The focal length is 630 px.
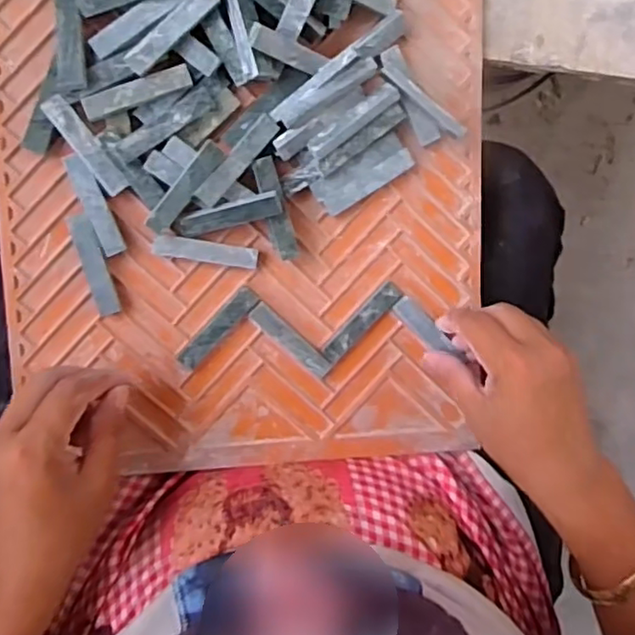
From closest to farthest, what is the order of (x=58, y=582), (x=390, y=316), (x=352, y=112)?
(x=58, y=582) → (x=352, y=112) → (x=390, y=316)

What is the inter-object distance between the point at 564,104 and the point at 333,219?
2.011 ft

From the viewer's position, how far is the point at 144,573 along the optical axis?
0.374 m

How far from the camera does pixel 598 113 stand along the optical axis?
863 mm

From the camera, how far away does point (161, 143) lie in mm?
363

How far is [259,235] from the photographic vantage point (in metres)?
0.396

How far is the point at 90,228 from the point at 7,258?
5.2cm

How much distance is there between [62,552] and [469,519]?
244 mm

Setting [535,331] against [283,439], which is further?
[283,439]

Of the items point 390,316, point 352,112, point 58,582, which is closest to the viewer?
point 58,582

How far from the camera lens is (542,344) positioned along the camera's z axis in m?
0.353

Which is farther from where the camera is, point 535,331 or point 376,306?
point 376,306

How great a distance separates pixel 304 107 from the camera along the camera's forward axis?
1.179 feet

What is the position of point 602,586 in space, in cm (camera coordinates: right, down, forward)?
(16.1, 15.2, 36.2)

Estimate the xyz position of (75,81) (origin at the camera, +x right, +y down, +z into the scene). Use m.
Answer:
(-0.137, -0.134, 0.350)

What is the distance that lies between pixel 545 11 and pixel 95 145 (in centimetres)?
29.3

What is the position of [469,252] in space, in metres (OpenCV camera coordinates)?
(0.099, -0.043, 0.408)

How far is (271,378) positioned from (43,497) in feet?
0.498

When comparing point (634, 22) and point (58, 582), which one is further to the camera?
point (634, 22)

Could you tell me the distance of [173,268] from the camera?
0.395 metres

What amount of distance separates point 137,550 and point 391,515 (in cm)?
15.3

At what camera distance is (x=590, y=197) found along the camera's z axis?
2.821ft

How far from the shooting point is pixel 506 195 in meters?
0.437
